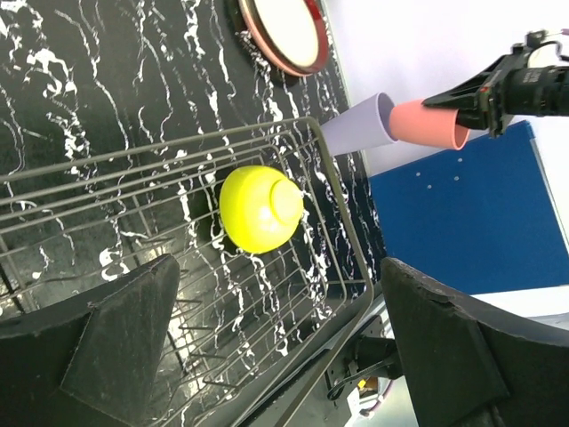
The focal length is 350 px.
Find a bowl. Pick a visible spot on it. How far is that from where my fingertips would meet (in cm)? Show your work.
Where the fingertips would meet: pixel (281, 261), depth ≈ 14.9 cm
Bowl: pixel (261, 206), depth ≈ 38.6 cm
Ahead = object depth − fingertip depth = 38.6 − 14.9 = 23.7 cm
Right of the fingertips ≈ -2.5 cm
Down from the fingertips ≈ -3.0 cm
Total distance = √(ahead² + right² + down²) = √(23.7² + (-2.5)² + (-3.0)²) = 24.0 cm
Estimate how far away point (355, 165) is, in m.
0.72
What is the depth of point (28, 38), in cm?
30.6
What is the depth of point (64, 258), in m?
0.30
